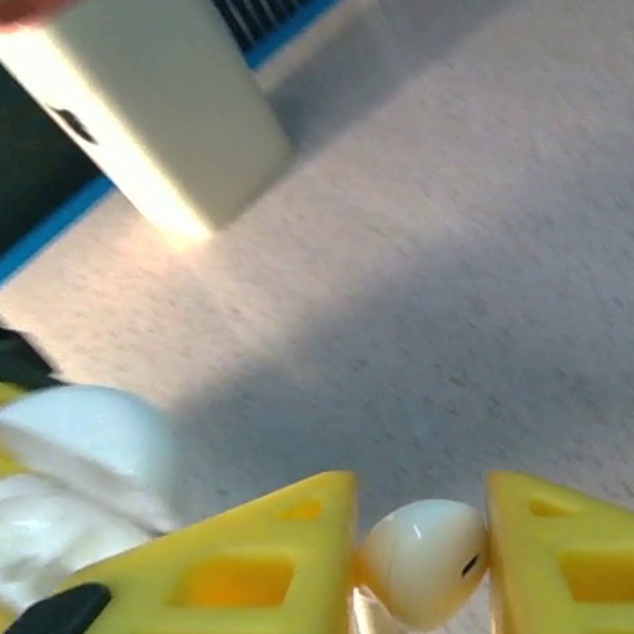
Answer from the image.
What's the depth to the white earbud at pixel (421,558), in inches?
3.3 inches.
